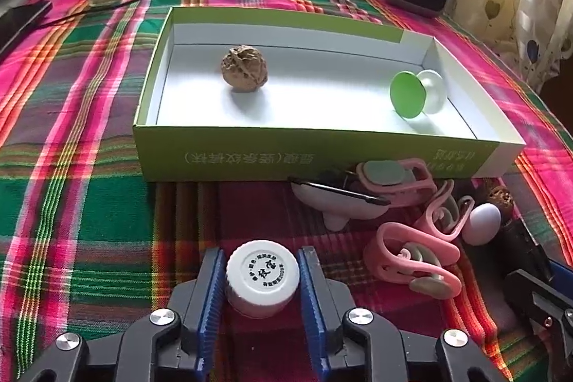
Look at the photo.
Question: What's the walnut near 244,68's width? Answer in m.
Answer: approximately 0.028 m

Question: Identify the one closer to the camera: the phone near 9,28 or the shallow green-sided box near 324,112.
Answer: the shallow green-sided box

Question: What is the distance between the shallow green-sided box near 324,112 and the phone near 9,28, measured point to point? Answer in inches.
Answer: approximately 13.2 in

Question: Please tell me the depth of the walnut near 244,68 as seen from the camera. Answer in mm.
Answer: approximately 186 mm

